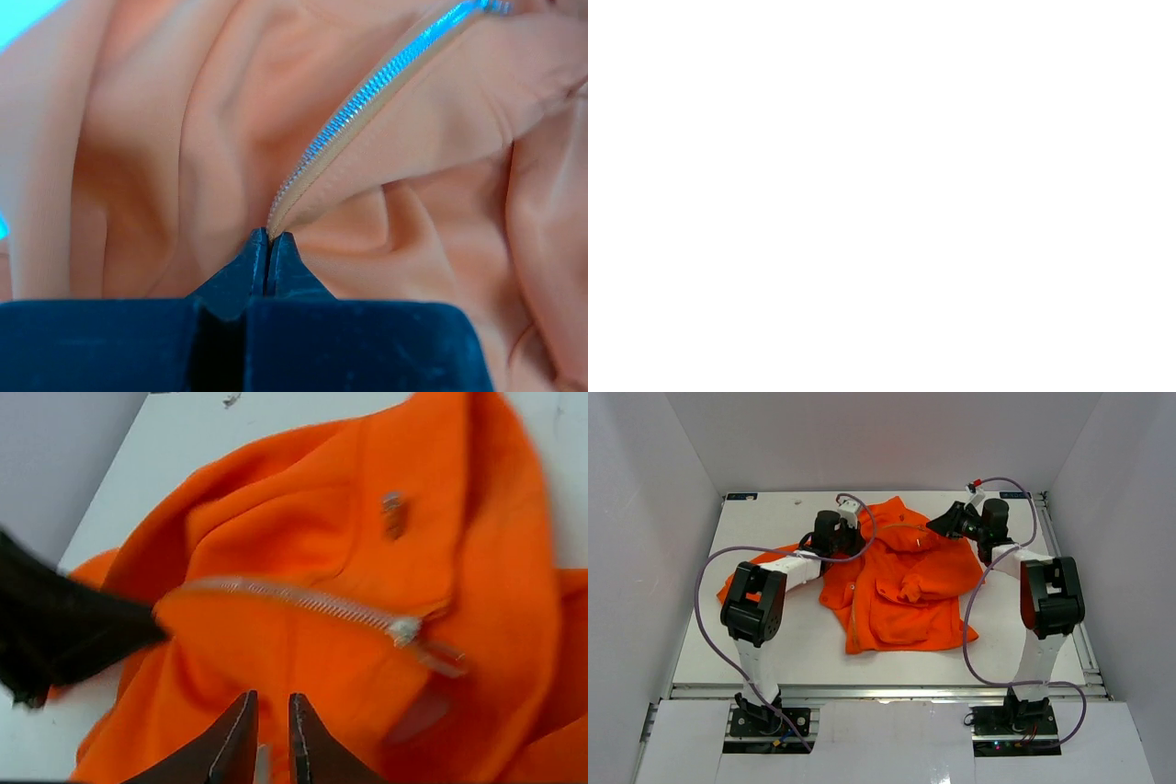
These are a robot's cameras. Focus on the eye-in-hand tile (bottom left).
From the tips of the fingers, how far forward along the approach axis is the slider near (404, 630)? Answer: 5.4 cm along the approach axis.
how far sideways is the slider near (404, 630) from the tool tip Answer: For the slider near (404, 630): 5.4 cm right.
